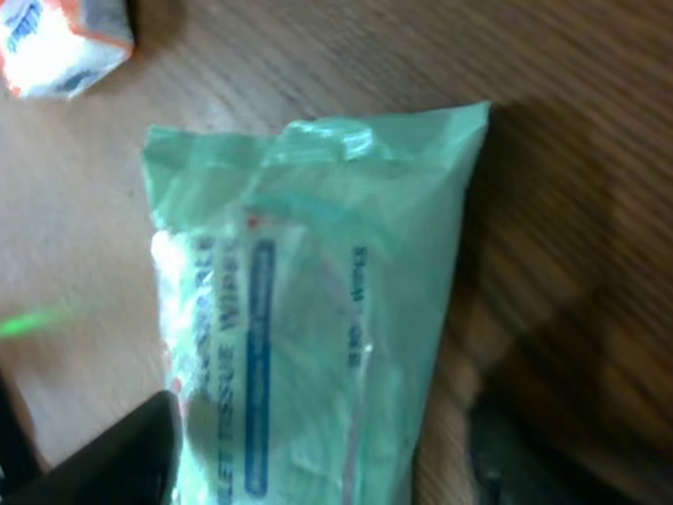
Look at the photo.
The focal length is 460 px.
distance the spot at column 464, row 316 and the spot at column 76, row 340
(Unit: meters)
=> 0.209 m
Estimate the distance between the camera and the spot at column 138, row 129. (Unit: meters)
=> 0.158 m
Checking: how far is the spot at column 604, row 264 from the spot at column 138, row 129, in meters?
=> 0.148 m
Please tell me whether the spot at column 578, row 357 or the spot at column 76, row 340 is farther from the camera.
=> the spot at column 76, row 340
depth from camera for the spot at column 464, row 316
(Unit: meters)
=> 0.097 m
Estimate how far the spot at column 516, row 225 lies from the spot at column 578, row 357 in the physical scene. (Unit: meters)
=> 0.027 m
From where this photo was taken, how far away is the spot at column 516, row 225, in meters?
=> 0.088 m
